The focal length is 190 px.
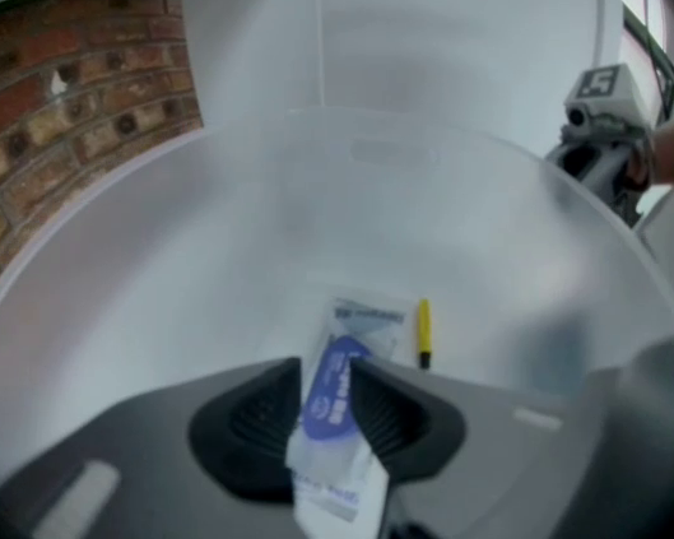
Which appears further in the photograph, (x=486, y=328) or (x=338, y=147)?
(x=486, y=328)

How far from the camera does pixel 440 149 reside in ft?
0.50

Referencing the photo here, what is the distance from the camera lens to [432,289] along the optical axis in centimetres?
28.0

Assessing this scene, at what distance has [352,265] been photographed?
0.931ft

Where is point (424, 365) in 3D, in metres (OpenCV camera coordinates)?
(0.122, 0.132, 0.238)

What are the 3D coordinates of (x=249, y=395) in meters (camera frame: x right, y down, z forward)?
(-0.034, 0.050, 0.063)

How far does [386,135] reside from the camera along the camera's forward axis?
6.09 inches

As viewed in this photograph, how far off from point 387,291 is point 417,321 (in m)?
0.07

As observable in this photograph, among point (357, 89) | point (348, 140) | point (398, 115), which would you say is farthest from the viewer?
point (357, 89)

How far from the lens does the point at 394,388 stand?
7.2 cm

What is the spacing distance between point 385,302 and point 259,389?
24.8cm

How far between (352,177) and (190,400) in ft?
0.71

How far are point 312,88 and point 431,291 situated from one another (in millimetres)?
361

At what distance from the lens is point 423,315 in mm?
271

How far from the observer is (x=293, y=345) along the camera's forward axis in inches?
9.98

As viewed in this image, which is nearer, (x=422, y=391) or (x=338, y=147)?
(x=422, y=391)

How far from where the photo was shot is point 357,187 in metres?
0.20

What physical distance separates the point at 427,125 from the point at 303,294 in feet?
0.87

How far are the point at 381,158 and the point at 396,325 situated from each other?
8.74 inches

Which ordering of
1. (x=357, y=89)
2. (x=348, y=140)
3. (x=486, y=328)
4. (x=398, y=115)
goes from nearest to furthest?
(x=398, y=115) → (x=348, y=140) → (x=357, y=89) → (x=486, y=328)

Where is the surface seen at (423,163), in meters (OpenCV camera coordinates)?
(0.086, -0.104, 0.166)

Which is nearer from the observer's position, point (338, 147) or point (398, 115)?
point (398, 115)

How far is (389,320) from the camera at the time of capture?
0.906ft
